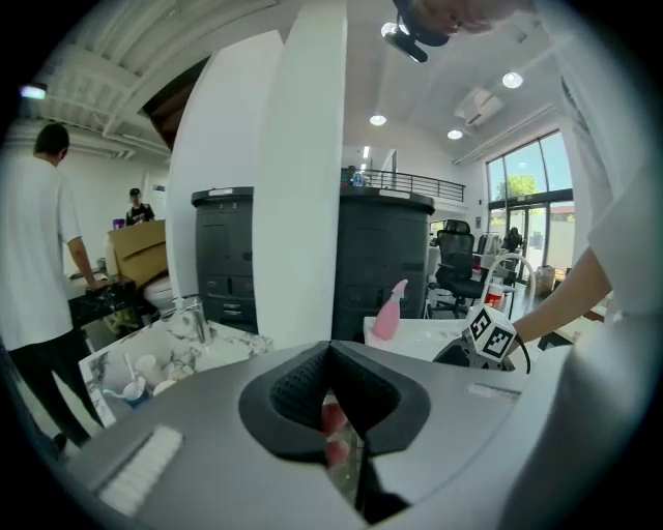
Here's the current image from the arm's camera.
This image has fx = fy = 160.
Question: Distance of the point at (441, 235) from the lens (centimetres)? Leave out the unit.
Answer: 160.4

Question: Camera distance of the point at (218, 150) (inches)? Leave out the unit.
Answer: 30.7

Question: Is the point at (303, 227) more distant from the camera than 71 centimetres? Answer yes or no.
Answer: No.

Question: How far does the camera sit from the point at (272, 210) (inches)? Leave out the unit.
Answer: 14.6

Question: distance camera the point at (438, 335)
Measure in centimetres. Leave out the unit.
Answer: 50.2

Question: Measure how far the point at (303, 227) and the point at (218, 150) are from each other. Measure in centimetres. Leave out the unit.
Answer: 106.6

